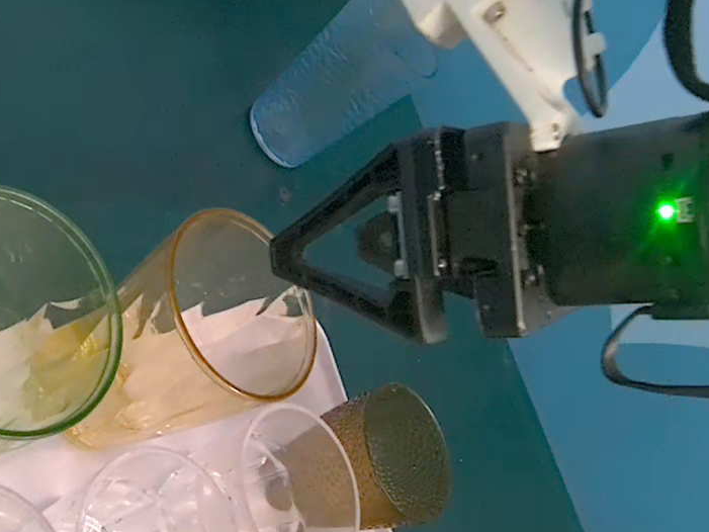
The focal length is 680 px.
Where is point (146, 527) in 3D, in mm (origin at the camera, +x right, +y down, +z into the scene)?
(-115, 134, 355)

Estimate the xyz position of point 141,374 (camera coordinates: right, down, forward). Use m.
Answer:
(-0.092, 0.044, 0.278)

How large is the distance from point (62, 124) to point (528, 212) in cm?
30.8

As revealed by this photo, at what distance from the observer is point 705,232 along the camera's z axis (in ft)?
0.710

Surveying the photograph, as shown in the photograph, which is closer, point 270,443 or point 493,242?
point 493,242

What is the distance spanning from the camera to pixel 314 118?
0.551 metres

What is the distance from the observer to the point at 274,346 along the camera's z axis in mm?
309

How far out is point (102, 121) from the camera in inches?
17.32

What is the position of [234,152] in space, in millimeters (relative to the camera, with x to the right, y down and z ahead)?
(-101, -85, 540)

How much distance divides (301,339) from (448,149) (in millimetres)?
115

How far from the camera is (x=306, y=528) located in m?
0.387

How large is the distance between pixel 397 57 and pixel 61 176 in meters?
0.254

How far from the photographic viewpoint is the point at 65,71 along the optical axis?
1.410ft

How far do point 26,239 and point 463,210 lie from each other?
152mm

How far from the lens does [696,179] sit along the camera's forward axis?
8.57 inches

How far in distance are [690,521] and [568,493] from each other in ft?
0.357

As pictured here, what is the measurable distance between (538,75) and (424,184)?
74 mm

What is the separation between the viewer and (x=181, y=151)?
492 millimetres

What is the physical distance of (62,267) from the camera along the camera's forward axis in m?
0.234
